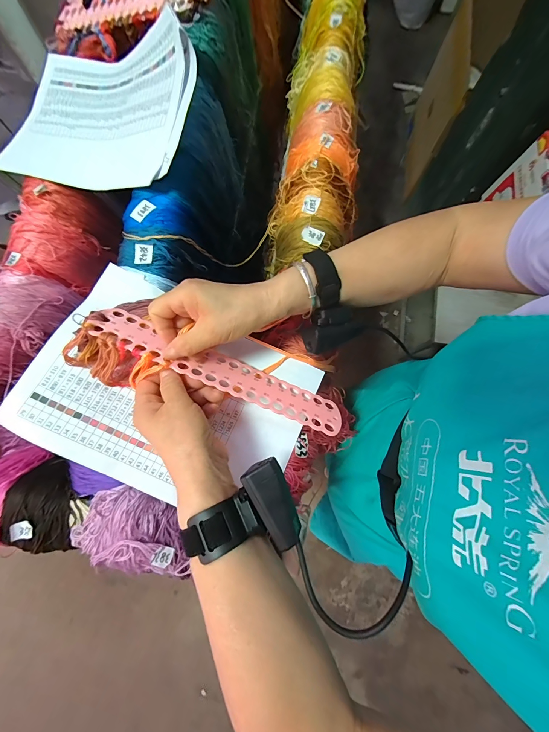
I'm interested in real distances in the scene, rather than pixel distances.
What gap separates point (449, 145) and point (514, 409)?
1408 mm

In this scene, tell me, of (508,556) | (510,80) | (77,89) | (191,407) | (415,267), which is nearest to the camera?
(508,556)

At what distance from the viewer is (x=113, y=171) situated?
0.40 meters

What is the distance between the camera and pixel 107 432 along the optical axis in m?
0.32

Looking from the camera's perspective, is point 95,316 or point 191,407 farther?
point 95,316

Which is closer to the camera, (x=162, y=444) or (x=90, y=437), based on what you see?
(x=162, y=444)

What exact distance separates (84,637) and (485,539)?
192.0cm

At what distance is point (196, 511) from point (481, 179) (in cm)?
113.8

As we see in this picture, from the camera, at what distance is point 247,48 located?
54.0 centimetres

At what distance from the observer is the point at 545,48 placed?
2.014 ft

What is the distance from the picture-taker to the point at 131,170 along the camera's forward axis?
0.39 meters

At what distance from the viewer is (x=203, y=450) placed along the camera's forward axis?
259 millimetres

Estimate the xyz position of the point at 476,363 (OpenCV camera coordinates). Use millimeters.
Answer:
(164, -2, 242)

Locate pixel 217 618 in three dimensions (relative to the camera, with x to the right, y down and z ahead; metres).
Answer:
(-0.040, 0.180, 0.213)

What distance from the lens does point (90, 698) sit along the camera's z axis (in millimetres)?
1268

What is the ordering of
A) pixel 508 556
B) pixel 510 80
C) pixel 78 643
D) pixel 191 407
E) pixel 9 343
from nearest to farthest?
1. pixel 508 556
2. pixel 191 407
3. pixel 9 343
4. pixel 510 80
5. pixel 78 643

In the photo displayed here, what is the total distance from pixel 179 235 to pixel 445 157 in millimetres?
1345

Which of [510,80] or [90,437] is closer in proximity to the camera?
[90,437]

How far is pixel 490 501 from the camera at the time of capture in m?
0.20

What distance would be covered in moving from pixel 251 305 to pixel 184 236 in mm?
174

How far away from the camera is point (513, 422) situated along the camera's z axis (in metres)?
0.20

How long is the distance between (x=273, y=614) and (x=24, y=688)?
187.8 cm

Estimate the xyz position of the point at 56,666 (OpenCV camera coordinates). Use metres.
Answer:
(-0.948, 1.307, 1.297)
